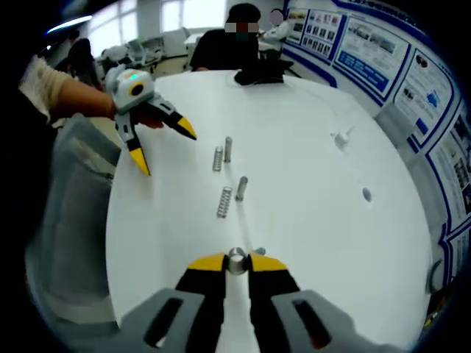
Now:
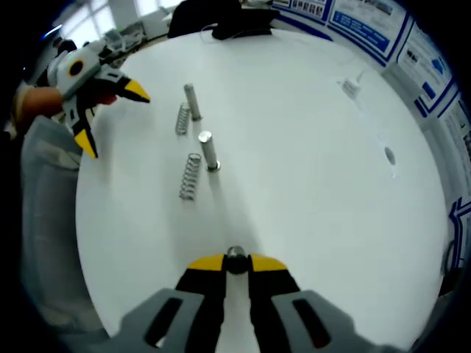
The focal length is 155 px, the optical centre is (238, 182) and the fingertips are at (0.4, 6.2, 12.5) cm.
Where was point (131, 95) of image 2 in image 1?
[180, 130]
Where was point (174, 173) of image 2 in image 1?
[212, 199]
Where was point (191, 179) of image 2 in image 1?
[226, 204]
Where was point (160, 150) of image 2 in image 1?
[200, 180]
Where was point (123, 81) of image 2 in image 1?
[175, 115]
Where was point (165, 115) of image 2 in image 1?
[202, 151]
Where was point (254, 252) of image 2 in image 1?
[254, 253]
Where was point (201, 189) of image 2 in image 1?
[230, 212]
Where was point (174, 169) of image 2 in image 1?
[211, 196]
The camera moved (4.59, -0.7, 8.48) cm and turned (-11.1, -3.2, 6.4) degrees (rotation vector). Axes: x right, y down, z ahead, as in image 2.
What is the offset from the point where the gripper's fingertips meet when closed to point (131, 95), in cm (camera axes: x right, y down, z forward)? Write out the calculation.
In image 1: (180, 130)
Lens distortion: too large to triangulate
Depth ≈ 15.3 cm
Right of the camera ≈ -14.9 cm
Down from the camera ≈ -12.1 cm
Offset = (right, down, depth) − fingertips = (-14.9, -12.1, 15.3) − (0.4, 6.2, 12.5) = (-15.3, -18.3, 2.8) cm
Between the fingers? no
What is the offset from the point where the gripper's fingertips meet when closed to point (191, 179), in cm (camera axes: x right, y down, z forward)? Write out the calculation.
In image 1: (226, 204)
Lens distortion: small
Corrected for the turn = (226, 204) rotated by (11.1, 3.2, -6.4) degrees = (236, 175)
Parallax in x = 236 − 191 = 45 px
Pixels from centre = 236 − 238 = -2 px
Depth = (focal length × move right − pixels from centre × move ahead) ÷ parallax = (155 × 4.59 − (-2) × 8.48) ÷ 45 = (711.45 − (-16.96)) ÷ 45 = 728.41 ÷ 45 = 16.2 cm
Right of the camera = (x − centre x) × depth ÷ focal length = (191 − 238) × 16.2 ÷ 155 = -4.9 cm
Down from the camera = (y − centre y) × depth ÷ focal length = (179 − 182) × 16.2 ÷ 155 = -0.3 cm
Offset = (right, down, depth) − fingertips = (-4.9, -0.3, 16.2) − (0.4, 6.2, 12.5) = (-5.3, -6.5, 3.7) cm
Between the fingers? no
